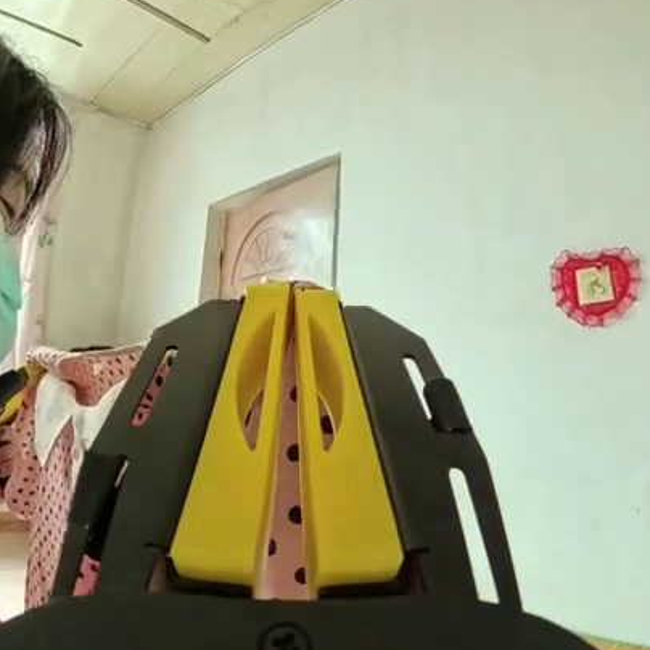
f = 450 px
Operator: I'd like the distance from the camera to point (596, 176). Answer in m.
Robot: 1.43 m.
Operator: Give the depth of point (224, 163) relative to the camera. Answer in m.
Robot: 2.84 m.
Operator: Tell me how far into the scene point (131, 209) sits, measured from the camera. Answer in m.
Robot: 3.59 m.
Operator: how far behind point (570, 528), depth-wise, is point (208, 103) (m)?
Robot: 1.74 m.
Operator: Depth to point (266, 250), please. Answer in m.
Robot: 2.57 m.
